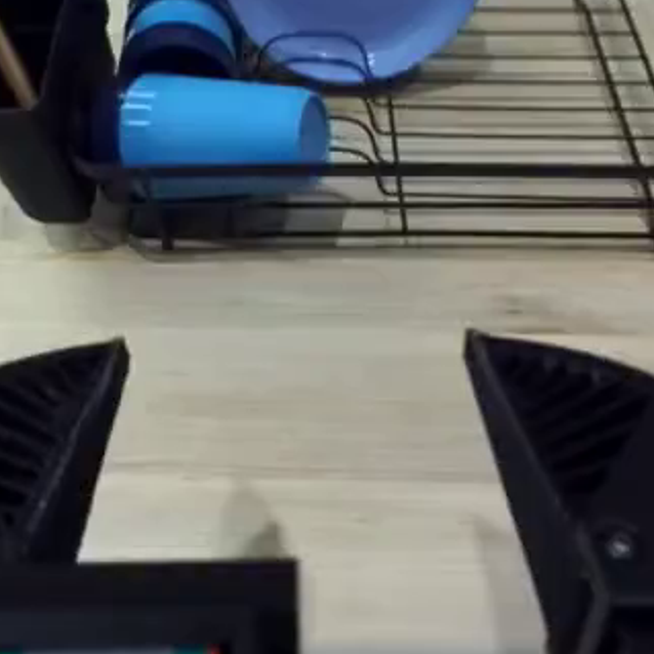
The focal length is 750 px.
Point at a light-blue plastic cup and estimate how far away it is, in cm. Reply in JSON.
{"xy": [187, 119], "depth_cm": 40.7}
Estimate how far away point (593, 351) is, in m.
0.44
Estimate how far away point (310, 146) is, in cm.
40.5
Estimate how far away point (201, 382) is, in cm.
43.0
